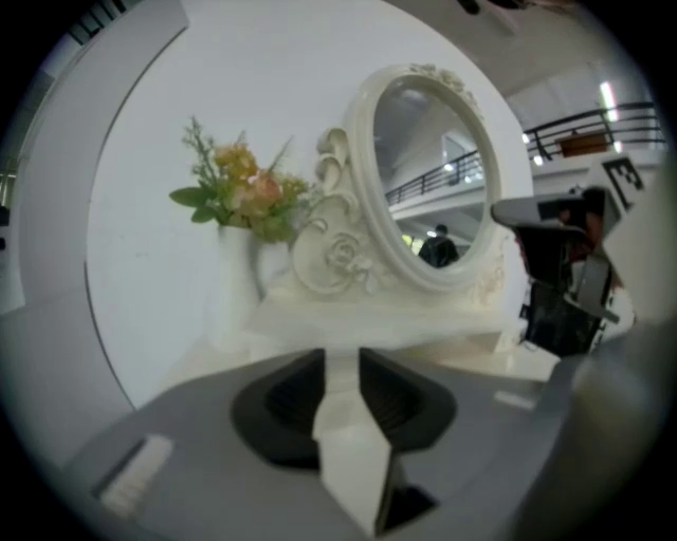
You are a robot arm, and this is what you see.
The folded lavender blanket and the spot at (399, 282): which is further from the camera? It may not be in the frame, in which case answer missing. missing
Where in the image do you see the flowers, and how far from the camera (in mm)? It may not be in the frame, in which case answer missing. (242, 194), 162 millimeters
